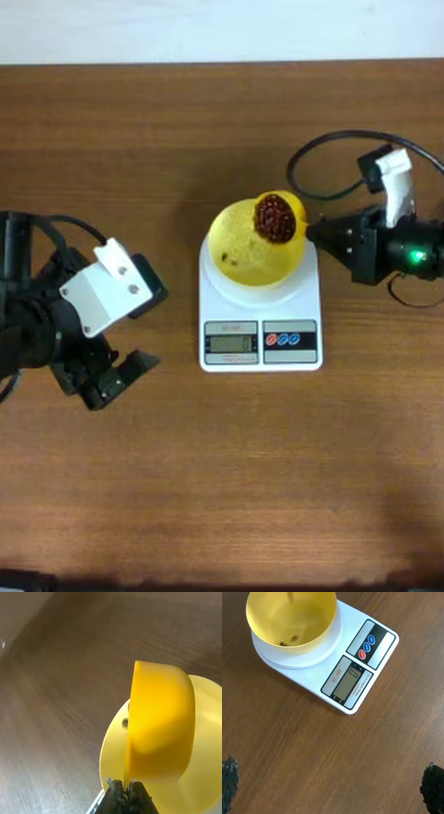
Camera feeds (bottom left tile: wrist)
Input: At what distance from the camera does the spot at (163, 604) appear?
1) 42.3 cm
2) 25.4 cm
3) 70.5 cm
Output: 1
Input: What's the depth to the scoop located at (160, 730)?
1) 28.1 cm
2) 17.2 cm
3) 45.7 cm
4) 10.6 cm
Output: 4
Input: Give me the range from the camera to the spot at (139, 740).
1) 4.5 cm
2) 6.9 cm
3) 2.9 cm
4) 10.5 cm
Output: 4
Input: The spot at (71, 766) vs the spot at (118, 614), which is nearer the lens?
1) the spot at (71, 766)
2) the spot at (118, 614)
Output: 1
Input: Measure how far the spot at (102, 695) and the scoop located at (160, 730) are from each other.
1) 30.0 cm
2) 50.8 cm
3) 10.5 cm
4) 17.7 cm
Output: 1
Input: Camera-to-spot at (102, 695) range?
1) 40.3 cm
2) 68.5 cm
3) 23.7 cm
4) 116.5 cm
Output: 1
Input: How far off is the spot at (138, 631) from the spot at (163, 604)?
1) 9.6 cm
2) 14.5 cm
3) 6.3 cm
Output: 3
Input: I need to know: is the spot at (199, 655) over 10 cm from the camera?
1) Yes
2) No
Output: 1
